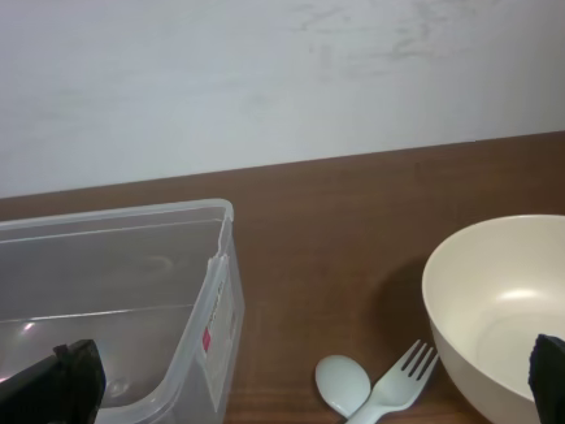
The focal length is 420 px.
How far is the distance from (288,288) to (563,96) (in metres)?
0.490

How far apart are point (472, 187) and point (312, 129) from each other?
0.244 metres

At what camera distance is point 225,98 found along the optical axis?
0.606m

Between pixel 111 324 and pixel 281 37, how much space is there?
407 mm

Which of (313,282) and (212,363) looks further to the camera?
(313,282)

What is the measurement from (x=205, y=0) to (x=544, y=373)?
57.2 cm

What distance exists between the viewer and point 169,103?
615 mm

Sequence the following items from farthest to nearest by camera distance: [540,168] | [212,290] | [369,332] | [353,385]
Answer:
1. [540,168]
2. [369,332]
3. [353,385]
4. [212,290]

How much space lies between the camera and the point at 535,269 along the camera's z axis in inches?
12.20

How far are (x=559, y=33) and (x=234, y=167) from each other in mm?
487

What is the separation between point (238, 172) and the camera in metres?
0.641

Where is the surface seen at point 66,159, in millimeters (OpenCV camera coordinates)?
(-333, -82, 669)

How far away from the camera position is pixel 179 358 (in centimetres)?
20.5

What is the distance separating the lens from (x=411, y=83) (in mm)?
578

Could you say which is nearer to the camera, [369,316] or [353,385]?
[353,385]

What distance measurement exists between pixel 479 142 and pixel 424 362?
0.417 meters

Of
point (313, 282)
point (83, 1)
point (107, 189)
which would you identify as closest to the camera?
point (313, 282)

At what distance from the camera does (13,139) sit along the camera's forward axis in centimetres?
65.8

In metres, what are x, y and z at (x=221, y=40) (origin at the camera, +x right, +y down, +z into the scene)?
(-0.081, -0.230, 0.568)

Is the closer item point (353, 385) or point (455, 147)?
point (353, 385)

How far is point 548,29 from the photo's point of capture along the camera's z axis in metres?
0.529

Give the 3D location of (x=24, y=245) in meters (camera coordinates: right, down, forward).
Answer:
(-0.216, 0.028, 0.364)

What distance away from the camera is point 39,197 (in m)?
0.688
